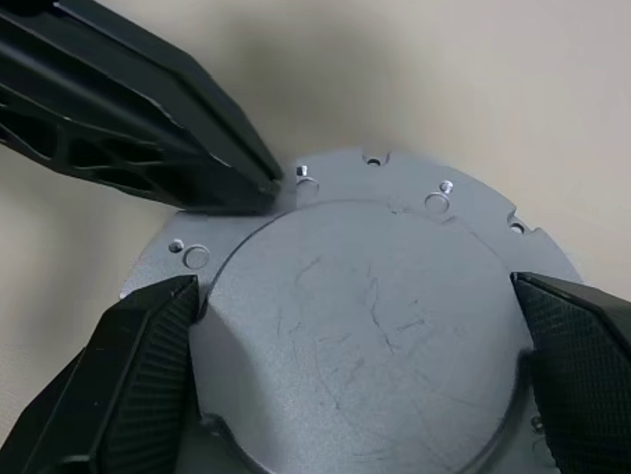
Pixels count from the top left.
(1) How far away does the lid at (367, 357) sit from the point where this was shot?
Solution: 3.6 inches
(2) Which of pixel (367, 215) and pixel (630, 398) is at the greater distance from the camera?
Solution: pixel (367, 215)
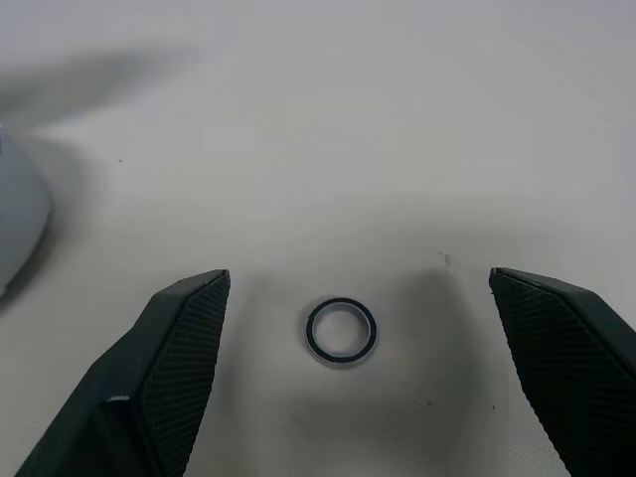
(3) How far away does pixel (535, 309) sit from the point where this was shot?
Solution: 3.2 inches
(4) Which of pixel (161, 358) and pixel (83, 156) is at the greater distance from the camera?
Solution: pixel (83, 156)
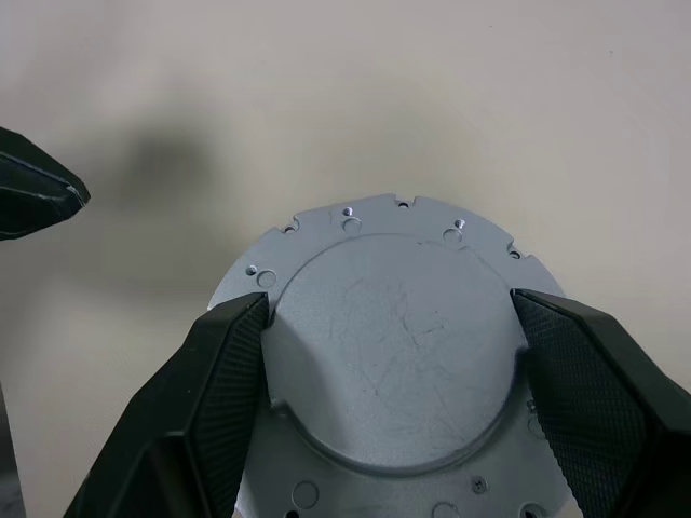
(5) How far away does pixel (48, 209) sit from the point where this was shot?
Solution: 4.4 inches
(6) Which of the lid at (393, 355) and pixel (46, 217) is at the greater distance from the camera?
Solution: pixel (46, 217)
